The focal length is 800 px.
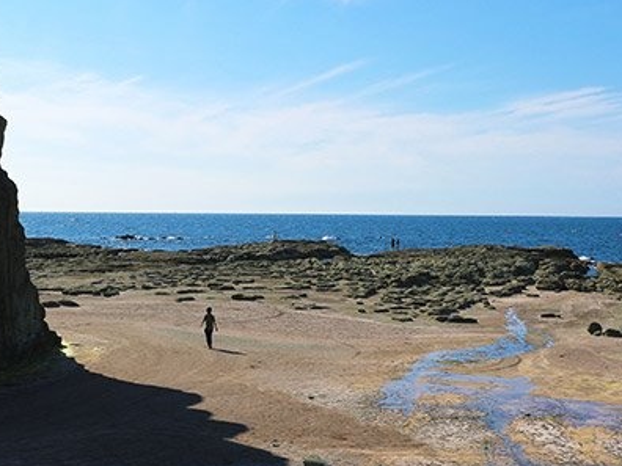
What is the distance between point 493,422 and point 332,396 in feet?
21.4

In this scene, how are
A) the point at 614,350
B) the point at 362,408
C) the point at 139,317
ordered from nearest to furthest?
the point at 362,408 < the point at 614,350 < the point at 139,317

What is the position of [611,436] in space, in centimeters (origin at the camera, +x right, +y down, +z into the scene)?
(978, 670, 2673)

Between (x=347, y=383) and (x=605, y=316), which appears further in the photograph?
(x=605, y=316)

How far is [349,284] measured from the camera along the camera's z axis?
7490 centimetres

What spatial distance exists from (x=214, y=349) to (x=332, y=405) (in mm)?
12585

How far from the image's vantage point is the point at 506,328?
52161 millimetres

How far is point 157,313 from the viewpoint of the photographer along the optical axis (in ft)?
179

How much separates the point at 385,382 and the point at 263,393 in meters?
6.00

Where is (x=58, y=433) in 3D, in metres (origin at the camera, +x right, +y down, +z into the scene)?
(-8.09, 6.47, 24.79)

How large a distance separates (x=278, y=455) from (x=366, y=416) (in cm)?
607

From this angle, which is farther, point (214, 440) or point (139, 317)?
point (139, 317)

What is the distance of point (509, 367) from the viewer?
3894 cm

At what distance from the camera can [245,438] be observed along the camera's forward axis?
25.2 m

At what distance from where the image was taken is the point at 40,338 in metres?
36.6

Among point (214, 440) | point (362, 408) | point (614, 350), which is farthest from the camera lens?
point (614, 350)

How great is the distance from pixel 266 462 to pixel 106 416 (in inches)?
288

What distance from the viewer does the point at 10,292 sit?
34178mm

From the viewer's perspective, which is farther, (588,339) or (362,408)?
(588,339)

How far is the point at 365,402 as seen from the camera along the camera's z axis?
101ft

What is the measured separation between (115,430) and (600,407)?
18186 mm

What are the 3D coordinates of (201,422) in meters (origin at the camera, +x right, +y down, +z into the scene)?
(-3.73, 6.51, 26.79)

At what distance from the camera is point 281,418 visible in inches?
1099
